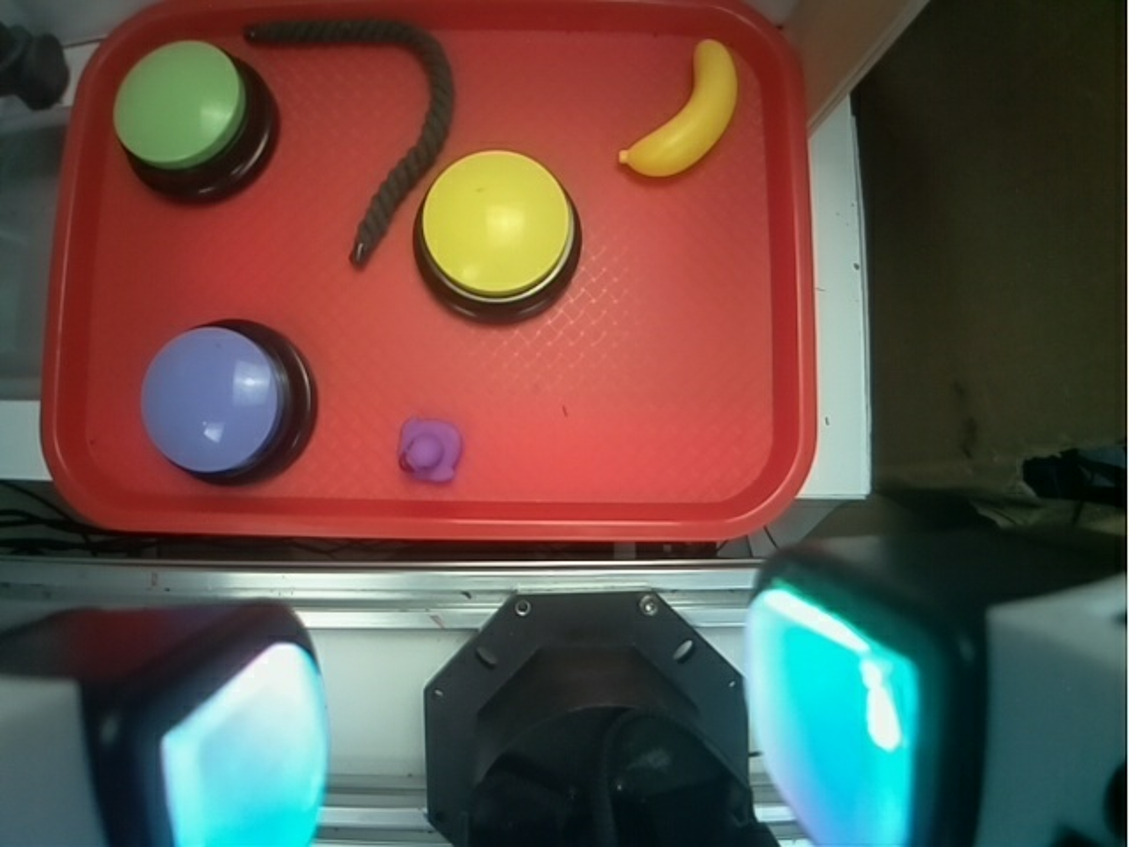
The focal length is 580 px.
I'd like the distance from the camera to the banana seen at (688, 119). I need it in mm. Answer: Roughly 313 millimetres.
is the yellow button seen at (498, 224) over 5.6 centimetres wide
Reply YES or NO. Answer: YES.
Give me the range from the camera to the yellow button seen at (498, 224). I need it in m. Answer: Roughly 0.282 metres.
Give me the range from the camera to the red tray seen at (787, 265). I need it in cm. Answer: Roughly 32.1 centimetres.
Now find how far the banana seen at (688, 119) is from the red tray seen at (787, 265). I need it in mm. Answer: Roughly 98 millimetres.
